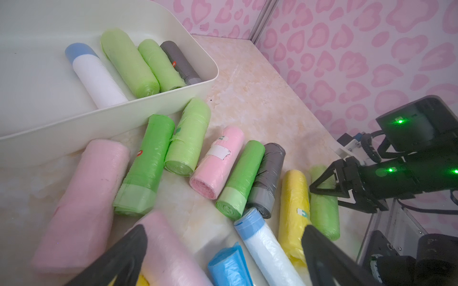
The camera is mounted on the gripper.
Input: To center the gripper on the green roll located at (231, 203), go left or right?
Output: Right.
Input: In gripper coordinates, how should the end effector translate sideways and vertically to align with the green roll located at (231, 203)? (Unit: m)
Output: You'd move 0.011 metres right and 0.096 metres down.
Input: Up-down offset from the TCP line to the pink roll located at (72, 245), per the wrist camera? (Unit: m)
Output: Move 0.062 metres down.
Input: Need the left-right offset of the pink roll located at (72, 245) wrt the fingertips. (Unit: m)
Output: Estimate: 0.143 metres left.
